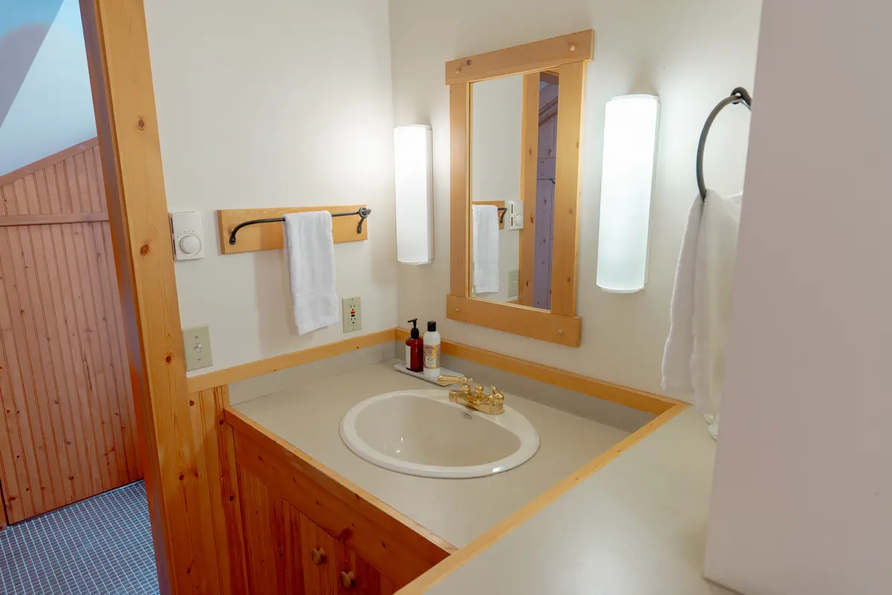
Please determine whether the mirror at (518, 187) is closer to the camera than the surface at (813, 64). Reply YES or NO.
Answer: NO
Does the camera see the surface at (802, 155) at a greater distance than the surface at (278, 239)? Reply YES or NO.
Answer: NO
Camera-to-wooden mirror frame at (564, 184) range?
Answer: Estimated at 1.53 metres.
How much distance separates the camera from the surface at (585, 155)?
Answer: It's roughly 1.49 metres from the lens.
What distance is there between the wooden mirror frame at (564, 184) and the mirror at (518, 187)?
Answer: Approximately 0.15 metres.
